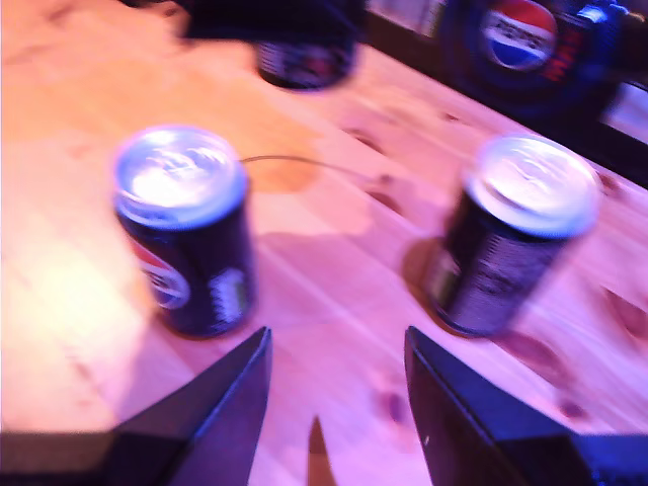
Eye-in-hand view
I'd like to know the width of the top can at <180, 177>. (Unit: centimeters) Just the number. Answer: 5.7
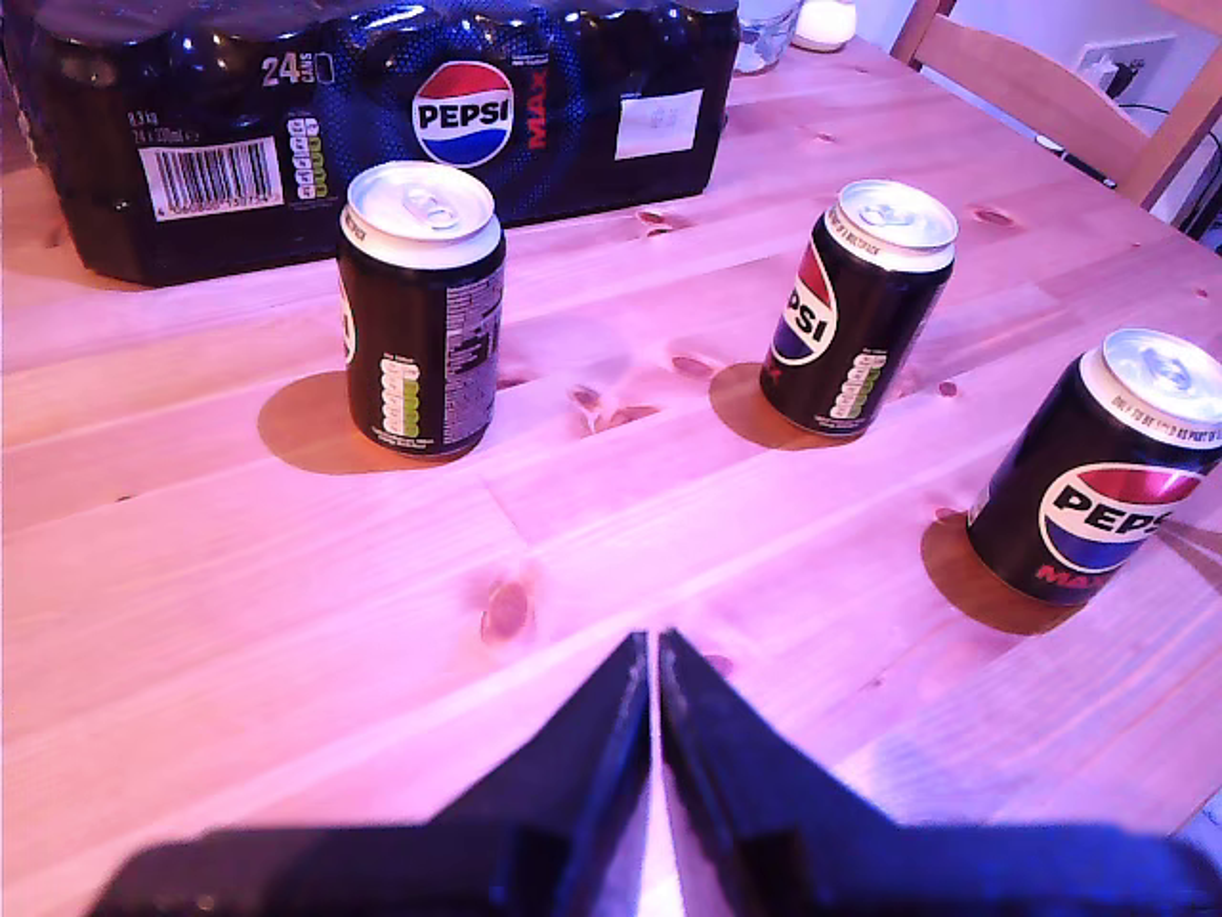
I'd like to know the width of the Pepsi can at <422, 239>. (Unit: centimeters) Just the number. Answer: 6.0
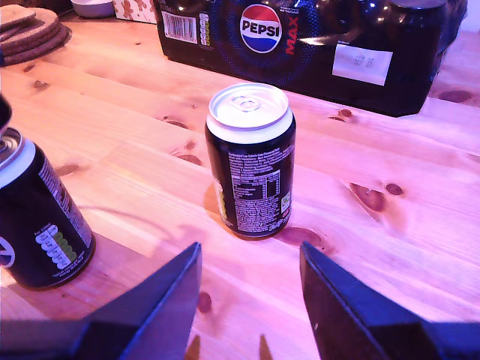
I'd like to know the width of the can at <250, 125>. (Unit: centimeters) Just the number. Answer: 5.9
